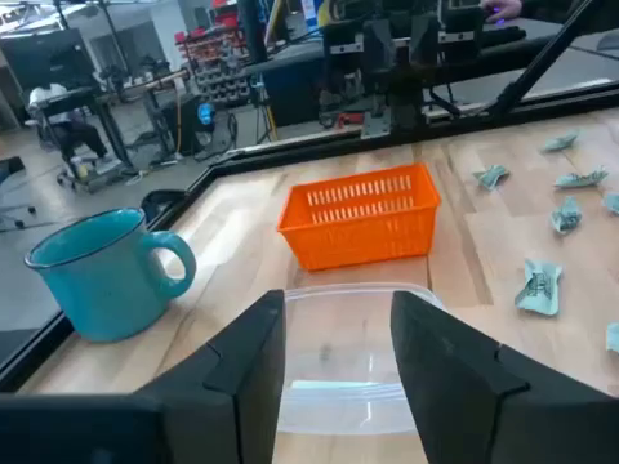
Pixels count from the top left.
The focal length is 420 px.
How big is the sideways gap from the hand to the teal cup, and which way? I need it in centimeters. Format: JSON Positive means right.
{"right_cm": -18.7}
